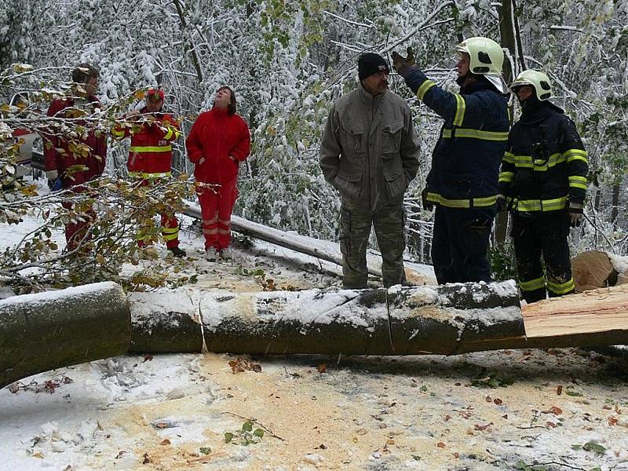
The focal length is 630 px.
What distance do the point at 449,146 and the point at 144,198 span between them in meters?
2.31

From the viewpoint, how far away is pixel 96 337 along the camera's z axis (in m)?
3.57

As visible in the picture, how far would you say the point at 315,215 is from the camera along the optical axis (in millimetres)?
13062

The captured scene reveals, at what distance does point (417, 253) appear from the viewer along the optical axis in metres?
16.7

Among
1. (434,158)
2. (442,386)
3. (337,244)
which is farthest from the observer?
(337,244)

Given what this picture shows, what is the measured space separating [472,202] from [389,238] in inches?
31.8

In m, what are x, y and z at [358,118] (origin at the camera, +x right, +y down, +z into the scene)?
(0.36, -0.94, 5.09)

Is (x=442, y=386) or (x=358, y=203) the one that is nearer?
(x=442, y=386)

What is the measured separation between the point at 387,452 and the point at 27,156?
9.73 m

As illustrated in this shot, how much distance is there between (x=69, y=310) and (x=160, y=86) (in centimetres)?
1183

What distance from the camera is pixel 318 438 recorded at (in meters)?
3.24

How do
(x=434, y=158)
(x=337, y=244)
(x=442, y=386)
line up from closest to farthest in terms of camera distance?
(x=442, y=386) → (x=434, y=158) → (x=337, y=244)

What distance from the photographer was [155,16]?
13961 millimetres

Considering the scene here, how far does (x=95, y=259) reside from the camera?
167 inches

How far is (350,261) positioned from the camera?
17.5 ft

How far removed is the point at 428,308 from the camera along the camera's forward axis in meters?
4.17

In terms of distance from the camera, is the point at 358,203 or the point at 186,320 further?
the point at 358,203

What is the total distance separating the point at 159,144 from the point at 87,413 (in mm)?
4492

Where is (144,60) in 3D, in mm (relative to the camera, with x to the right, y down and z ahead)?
(-3395, -3521, 12734)

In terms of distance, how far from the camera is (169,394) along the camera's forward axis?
12.1 ft

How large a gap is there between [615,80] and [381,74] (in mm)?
6305

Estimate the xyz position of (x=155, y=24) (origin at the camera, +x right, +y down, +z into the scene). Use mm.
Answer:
(-3499, -4663, 14039)

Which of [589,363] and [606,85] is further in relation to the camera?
[606,85]
